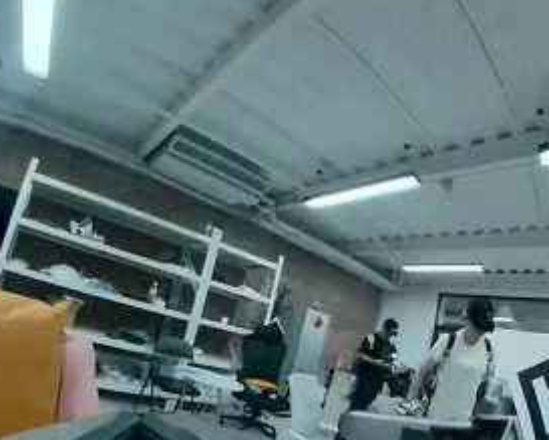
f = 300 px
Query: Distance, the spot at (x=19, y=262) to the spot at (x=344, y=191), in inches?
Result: Close to 127.7 in.
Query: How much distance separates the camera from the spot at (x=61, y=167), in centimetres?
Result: Estimated at 275.3 cm.
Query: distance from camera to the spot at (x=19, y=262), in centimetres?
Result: 205.0 cm or so.
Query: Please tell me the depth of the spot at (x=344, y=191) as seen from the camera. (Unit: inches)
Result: Its depth is about 128.7 in.
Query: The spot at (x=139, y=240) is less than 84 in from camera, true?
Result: no
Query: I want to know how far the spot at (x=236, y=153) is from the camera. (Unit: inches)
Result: Roughly 135.4 in from the viewpoint.
